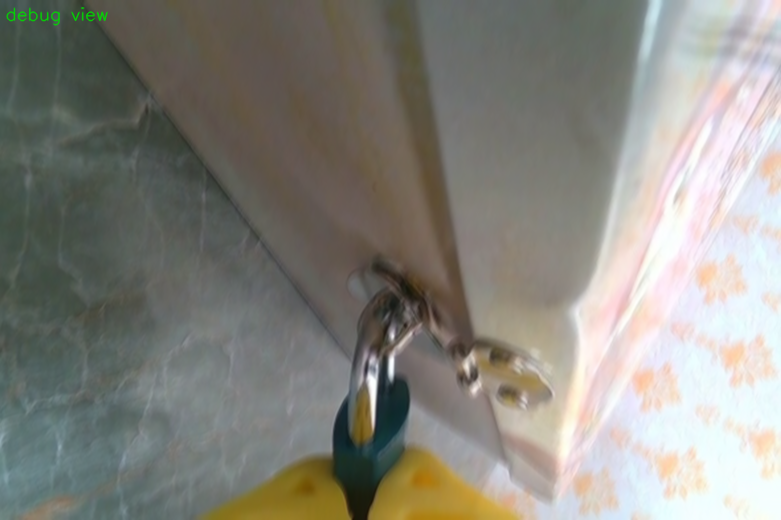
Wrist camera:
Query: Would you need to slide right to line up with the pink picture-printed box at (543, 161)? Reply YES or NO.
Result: YES
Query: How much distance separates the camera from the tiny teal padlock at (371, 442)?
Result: 8.0 cm
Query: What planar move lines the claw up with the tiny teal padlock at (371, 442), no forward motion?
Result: right: 0.2 cm and up: 1.6 cm
